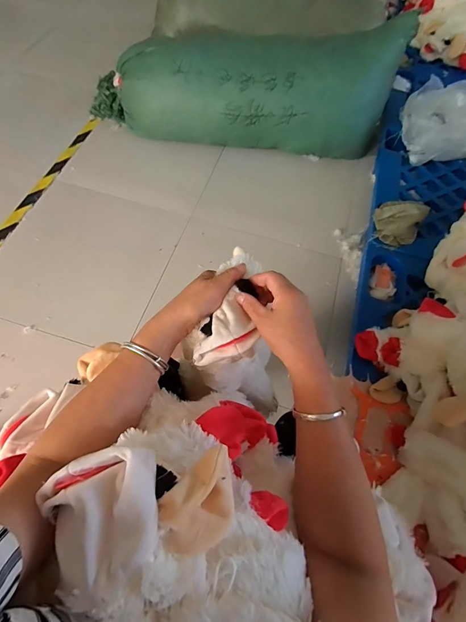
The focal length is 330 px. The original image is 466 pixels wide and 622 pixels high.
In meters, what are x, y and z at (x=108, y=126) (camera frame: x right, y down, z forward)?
(-0.544, -0.805, 1.456)

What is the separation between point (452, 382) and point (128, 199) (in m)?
1.197

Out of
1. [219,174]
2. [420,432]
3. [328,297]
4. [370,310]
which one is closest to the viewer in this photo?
[420,432]

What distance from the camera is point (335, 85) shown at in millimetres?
1232

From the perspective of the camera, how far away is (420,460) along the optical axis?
741 mm

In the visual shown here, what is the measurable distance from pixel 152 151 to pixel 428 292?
1195 mm

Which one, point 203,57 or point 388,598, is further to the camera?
point 203,57

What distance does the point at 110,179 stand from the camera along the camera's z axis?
131.4cm

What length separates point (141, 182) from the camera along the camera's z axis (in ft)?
4.354

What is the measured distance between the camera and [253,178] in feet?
4.559

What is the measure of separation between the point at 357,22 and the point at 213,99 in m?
0.936

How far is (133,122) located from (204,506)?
1.489m

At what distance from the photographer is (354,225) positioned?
1.319 meters

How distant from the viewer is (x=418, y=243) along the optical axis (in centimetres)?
112.7

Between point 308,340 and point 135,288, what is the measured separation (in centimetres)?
87.5

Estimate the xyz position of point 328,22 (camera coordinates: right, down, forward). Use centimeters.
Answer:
(46.0, -139.3, 161.1)

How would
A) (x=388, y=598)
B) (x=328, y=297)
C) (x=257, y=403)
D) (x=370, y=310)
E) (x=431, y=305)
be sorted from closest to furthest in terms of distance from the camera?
1. (x=388, y=598)
2. (x=257, y=403)
3. (x=431, y=305)
4. (x=370, y=310)
5. (x=328, y=297)

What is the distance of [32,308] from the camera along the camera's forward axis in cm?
106.5

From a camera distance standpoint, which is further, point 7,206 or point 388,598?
point 7,206

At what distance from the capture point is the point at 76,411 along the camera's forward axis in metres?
0.374

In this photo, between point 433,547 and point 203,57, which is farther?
point 203,57

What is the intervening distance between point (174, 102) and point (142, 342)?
122.8 cm

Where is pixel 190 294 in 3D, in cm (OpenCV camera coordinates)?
(-5.4, -2.1, 42.6)
